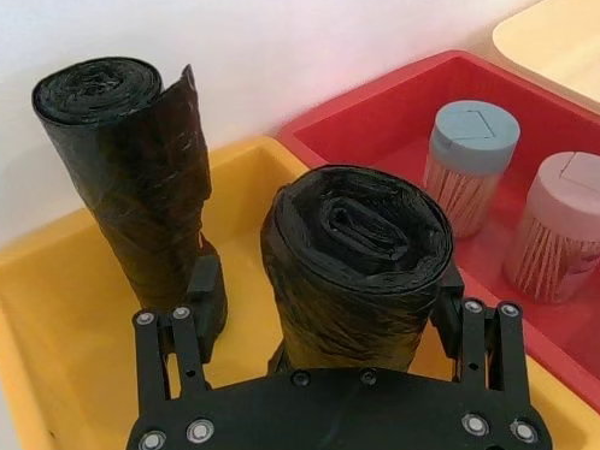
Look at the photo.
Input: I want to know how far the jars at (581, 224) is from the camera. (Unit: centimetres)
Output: 23.3 cm
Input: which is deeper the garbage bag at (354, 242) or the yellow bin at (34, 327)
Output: the yellow bin
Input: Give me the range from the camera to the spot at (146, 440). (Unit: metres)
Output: 0.106 m
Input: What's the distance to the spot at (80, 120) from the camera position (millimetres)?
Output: 154 mm
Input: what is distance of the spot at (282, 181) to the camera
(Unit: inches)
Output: 11.2 in
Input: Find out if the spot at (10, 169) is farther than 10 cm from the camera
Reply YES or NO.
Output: YES
